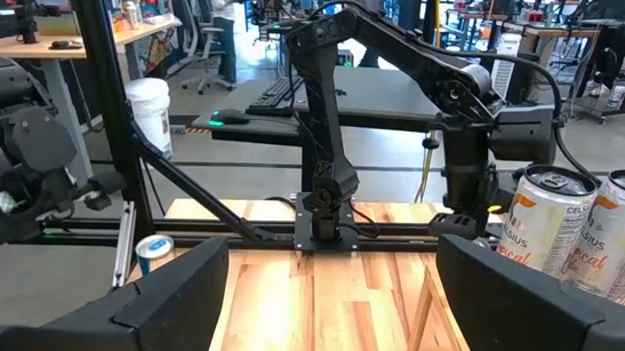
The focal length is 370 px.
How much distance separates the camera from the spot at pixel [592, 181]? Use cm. 33.0 cm
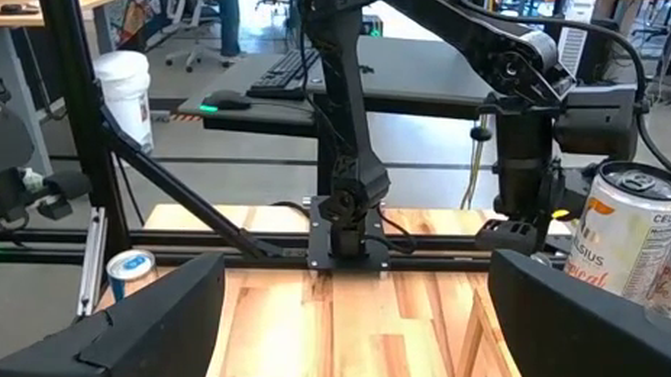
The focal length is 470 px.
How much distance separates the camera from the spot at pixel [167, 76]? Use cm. 430.2 cm
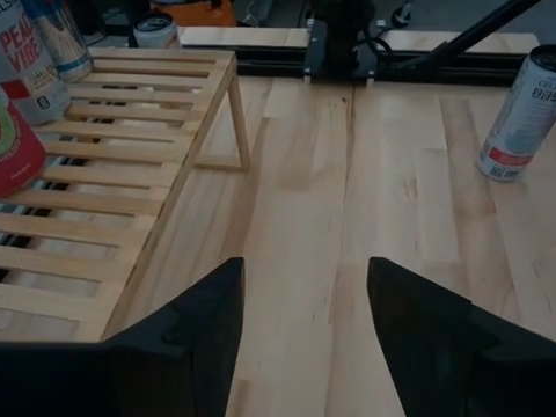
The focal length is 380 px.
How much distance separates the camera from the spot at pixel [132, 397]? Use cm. 4.1 cm
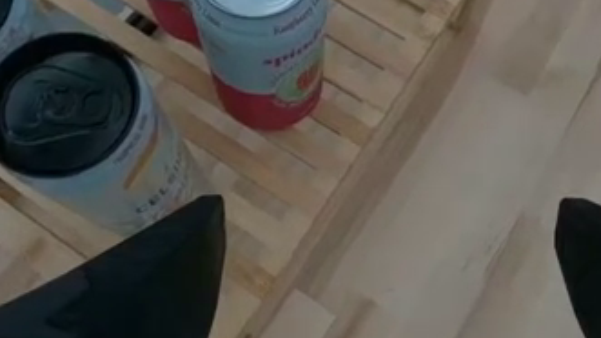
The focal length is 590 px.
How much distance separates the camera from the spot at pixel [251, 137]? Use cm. 36.2 cm
